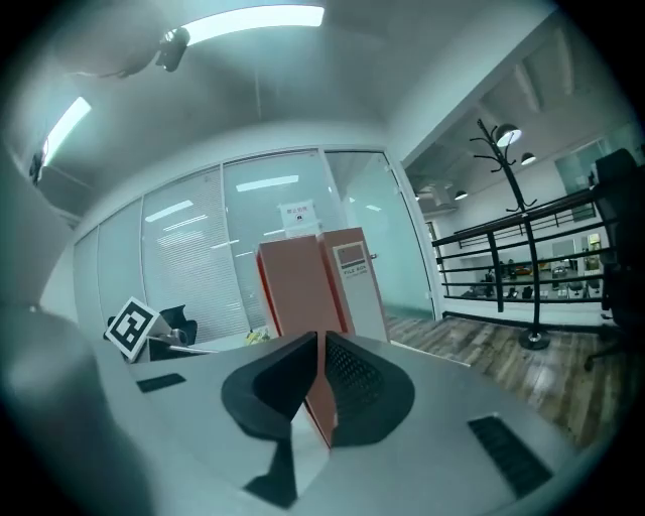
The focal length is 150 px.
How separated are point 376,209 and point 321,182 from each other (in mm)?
971

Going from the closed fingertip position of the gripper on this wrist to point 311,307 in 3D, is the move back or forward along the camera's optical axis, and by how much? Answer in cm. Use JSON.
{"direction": "forward", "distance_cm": 3.3}

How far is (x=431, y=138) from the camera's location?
1.281 m

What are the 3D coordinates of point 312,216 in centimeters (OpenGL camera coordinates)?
(-7.1, 40.3, -145.1)

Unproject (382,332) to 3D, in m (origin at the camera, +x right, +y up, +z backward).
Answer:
(0.076, -0.091, -0.167)

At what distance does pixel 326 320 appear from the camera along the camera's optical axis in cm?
14.0

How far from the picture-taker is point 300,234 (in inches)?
55.20

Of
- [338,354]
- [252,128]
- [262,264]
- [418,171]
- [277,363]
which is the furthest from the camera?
[418,171]

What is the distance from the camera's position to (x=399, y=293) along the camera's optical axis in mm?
2055

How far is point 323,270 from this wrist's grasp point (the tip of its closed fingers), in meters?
0.057

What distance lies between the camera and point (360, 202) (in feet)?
7.035

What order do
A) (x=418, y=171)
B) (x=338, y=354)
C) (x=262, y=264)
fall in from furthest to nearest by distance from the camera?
(x=418, y=171), (x=262, y=264), (x=338, y=354)

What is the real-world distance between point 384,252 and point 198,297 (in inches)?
92.92

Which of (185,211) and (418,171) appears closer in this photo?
(185,211)

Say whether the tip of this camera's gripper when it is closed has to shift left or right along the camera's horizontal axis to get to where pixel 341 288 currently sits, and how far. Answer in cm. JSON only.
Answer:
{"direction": "right", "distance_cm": 2.9}

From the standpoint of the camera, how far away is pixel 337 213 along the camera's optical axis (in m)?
1.518

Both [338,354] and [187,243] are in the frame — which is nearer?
[338,354]

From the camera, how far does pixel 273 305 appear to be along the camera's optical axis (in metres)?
0.131

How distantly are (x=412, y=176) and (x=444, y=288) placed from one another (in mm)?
2294

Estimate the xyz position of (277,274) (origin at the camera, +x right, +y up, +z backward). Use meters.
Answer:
(-0.039, -0.016, -0.135)

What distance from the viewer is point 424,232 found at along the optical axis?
5.418ft

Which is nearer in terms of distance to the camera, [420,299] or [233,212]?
[233,212]

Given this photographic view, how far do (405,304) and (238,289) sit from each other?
2.131m

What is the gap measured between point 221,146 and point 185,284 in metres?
1.585

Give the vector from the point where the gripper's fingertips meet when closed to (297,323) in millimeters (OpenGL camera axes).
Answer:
(-13, -7, -26)

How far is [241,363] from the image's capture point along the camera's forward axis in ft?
0.203

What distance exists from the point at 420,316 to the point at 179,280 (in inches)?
111.67
